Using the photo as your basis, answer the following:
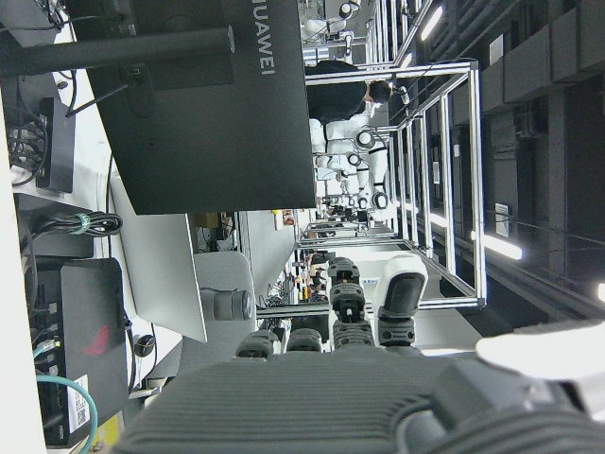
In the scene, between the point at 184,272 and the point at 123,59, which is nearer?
the point at 123,59

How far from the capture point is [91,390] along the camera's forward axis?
687mm

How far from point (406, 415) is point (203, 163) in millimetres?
652

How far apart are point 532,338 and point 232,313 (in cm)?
103.7

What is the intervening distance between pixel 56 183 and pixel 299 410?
703mm

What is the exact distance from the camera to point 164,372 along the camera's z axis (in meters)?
1.05

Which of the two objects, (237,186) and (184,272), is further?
(184,272)

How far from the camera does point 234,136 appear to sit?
0.66 metres

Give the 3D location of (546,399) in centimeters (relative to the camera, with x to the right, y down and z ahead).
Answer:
(3.9, 2.7, 7.0)

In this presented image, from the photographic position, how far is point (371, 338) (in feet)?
0.60

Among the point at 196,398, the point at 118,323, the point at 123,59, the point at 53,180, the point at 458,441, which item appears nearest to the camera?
the point at 458,441

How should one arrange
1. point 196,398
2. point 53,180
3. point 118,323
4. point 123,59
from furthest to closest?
point 118,323, point 53,180, point 123,59, point 196,398

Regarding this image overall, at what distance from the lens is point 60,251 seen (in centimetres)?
68.0

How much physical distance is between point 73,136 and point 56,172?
0.266ft

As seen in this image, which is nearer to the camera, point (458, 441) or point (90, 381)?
point (458, 441)

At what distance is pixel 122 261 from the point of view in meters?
0.87

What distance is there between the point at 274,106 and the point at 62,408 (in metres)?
0.52

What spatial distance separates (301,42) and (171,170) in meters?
0.28

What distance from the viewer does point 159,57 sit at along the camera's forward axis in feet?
1.78

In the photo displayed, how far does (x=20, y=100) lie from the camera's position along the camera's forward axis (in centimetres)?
63.1

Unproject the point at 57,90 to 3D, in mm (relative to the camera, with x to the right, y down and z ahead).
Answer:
(-396, -225, 702)

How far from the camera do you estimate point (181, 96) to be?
649mm

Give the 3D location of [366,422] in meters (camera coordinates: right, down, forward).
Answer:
(0.011, 0.035, 0.080)
